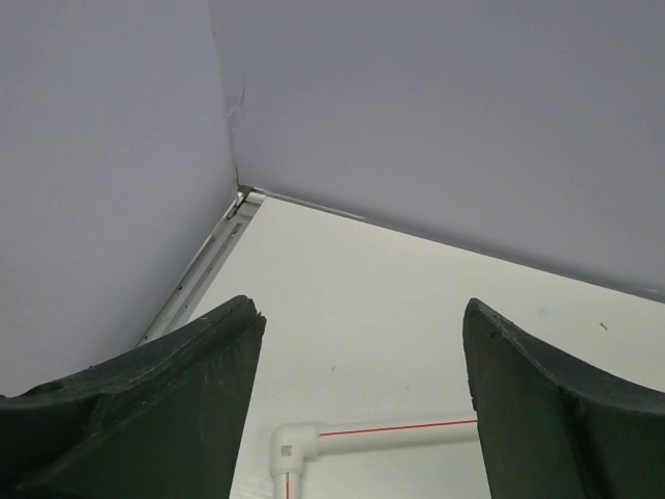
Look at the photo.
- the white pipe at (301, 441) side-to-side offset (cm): 6.9 left
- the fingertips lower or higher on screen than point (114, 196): lower
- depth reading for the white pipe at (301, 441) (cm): 45.7
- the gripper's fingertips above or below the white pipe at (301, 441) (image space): above
